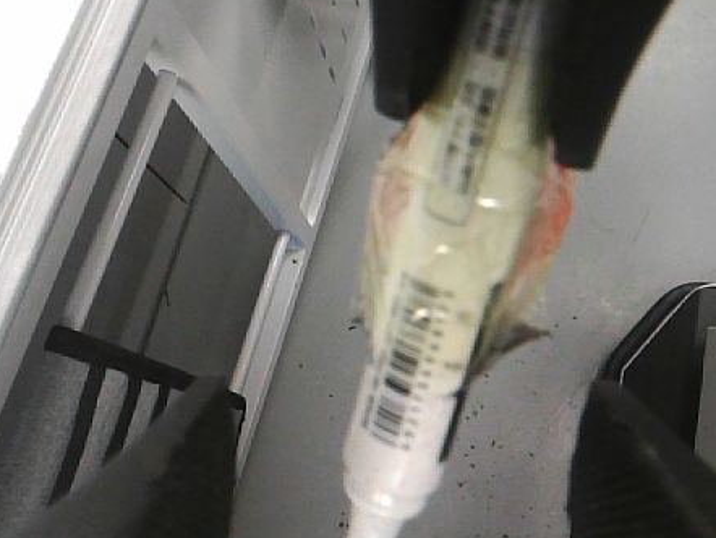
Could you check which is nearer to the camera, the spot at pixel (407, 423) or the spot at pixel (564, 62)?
spot at pixel (564, 62)
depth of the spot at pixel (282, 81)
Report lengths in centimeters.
56.4
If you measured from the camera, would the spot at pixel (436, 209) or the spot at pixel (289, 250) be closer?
spot at pixel (436, 209)
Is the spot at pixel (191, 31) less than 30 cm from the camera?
No.
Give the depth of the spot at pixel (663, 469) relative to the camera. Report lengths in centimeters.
8.8
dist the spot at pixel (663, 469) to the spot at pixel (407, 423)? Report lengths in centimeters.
3.2
